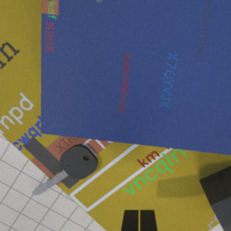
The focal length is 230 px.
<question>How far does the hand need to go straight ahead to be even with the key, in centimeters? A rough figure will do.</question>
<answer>about 2 centimeters</answer>
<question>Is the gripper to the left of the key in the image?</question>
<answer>no</answer>
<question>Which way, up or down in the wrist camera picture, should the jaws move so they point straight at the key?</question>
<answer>up</answer>
